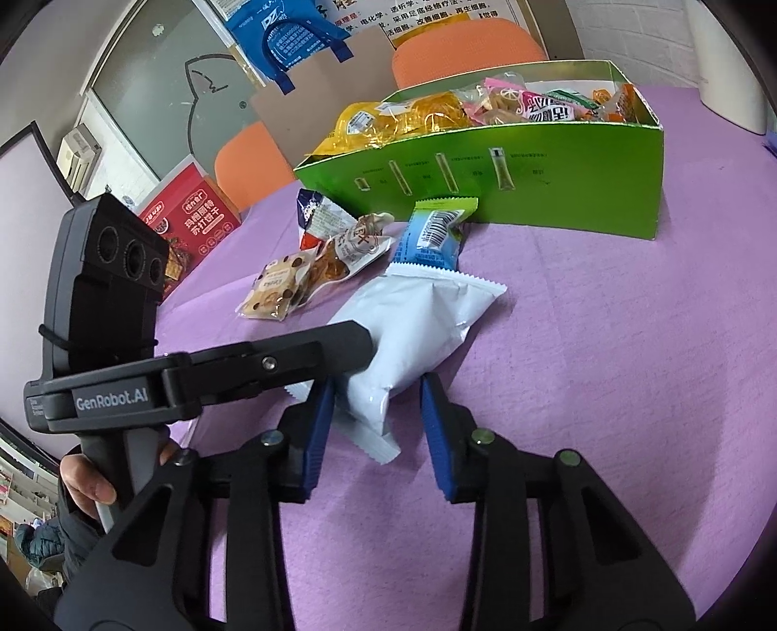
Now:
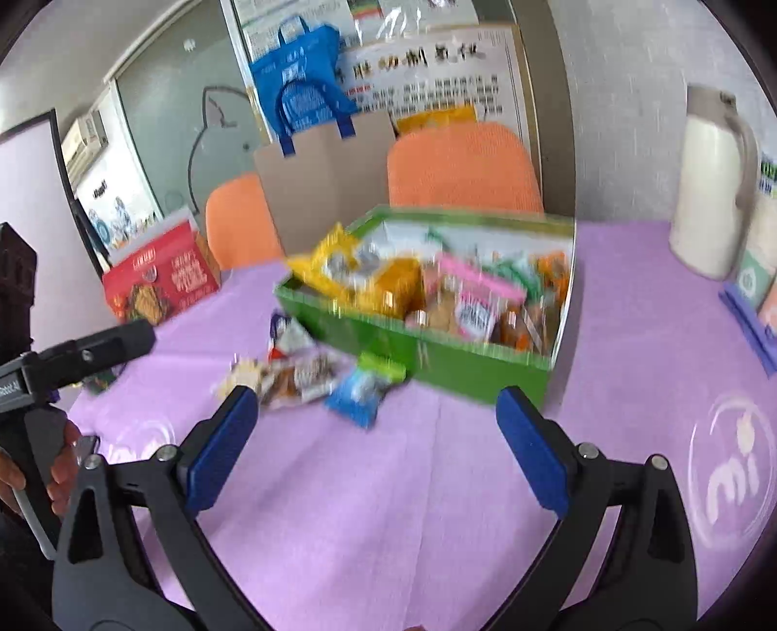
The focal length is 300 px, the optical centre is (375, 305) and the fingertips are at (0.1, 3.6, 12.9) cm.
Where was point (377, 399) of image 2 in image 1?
[454, 244]
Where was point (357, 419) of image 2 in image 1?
[435, 267]
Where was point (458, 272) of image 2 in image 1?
[513, 86]
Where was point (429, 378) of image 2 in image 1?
[512, 217]
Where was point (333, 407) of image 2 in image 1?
[397, 265]
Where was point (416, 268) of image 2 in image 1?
[456, 101]
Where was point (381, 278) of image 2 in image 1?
[421, 102]
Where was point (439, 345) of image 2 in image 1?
[523, 127]
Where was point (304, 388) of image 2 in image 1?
[351, 258]
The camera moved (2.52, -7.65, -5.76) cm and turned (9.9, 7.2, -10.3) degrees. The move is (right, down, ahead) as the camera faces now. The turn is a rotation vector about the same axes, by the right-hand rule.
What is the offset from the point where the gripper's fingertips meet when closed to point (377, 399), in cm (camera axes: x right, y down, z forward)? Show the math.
Match in image 1: (454, 244)
Lens distortion: small
With the camera's turn undone = (454, 244) rotated by (-9.9, -7.2, 10.3) degrees = (419, 308)
Shift in y = 308 - 399 = -91 px
Pixels from centre = 308 - 305 = 3 px
Depth = (focal length * move down - pixels from centre * move ahead) / shift = (300 * (-7.65) - 3 * (-5.76)) / (-91) = (-2295 - (-17.28)) / (-91) = -2277.72 / (-91) = 25.0 cm
Right of the camera ~ 0.2 cm
Down from the camera ~ 8.1 cm
Offset = (right, down, depth) - fingertips = (0.2, 8.1, 25.0) - (0.1, 3.6, 12.9) = (0.1, 4.5, 12.1) cm
Between the fingers? no
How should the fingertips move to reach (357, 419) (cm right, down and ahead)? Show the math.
Match in image 1: (435, 267)
Lens distortion: too large to triangulate
Depth by eye ~ 22.4 cm
Right of the camera ~ -1.4 cm
Down from the camera ~ 9.0 cm
Offset = (right, down, depth) - fingertips = (-1.4, 9.0, 22.4) - (0.1, 3.6, 12.9) = (-1.5, 5.4, 9.5) cm
Between the fingers? no
